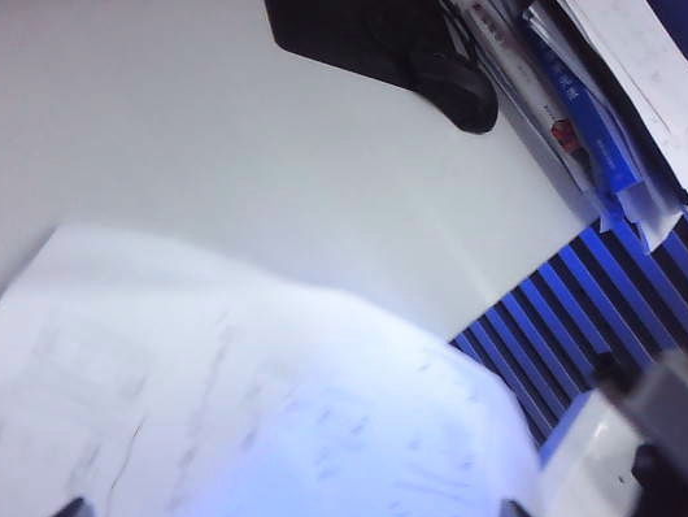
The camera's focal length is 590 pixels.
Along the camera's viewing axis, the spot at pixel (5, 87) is 327 mm out.
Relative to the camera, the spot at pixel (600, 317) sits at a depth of 1003 mm.
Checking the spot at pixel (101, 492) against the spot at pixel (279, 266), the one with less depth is the spot at pixel (101, 492).
